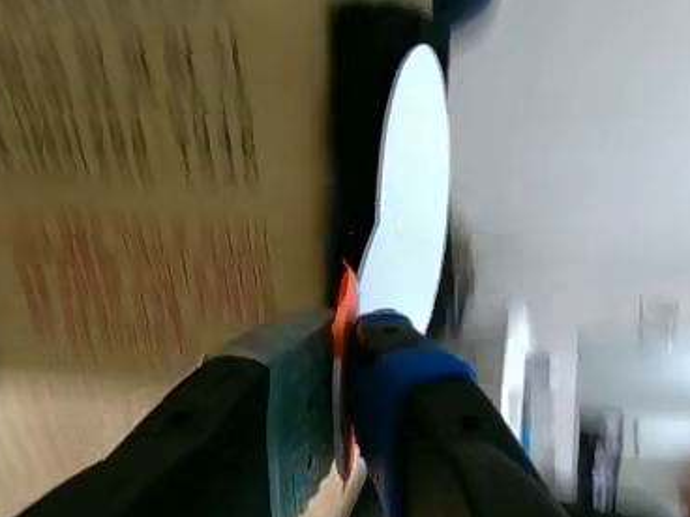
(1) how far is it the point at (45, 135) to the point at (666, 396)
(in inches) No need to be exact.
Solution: 105 in
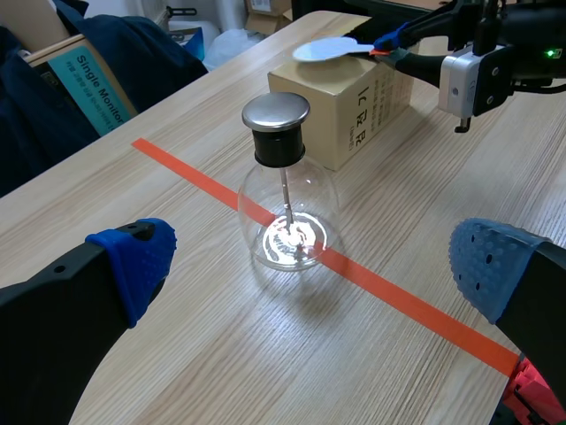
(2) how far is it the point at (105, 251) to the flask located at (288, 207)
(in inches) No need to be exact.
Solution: 8 in
